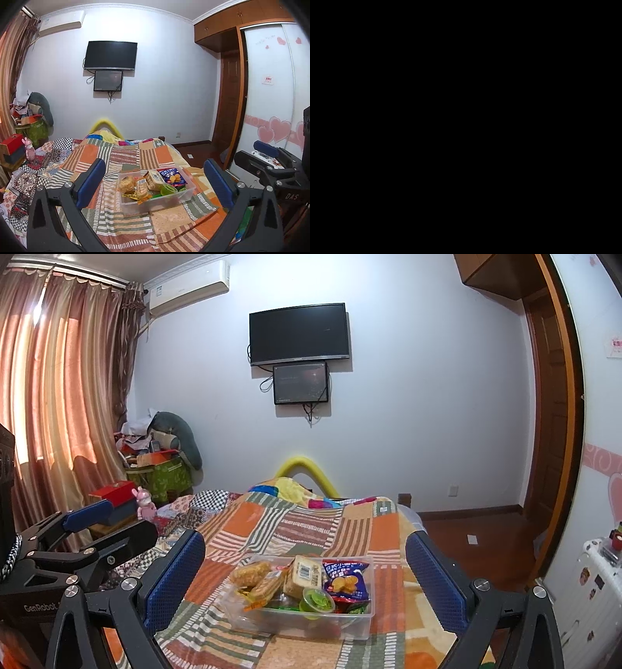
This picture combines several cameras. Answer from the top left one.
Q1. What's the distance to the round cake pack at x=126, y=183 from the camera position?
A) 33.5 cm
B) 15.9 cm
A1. A

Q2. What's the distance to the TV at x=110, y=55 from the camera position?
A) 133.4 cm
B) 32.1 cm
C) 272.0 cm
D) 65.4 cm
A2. A

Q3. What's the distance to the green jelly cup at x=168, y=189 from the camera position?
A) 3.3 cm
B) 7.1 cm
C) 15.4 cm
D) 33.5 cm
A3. D

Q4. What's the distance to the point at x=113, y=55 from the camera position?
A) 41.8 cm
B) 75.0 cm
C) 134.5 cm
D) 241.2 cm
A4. C

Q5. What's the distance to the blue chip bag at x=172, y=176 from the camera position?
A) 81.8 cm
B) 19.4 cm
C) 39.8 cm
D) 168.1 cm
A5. C

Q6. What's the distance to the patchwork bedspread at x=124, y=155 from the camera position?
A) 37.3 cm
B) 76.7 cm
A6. B

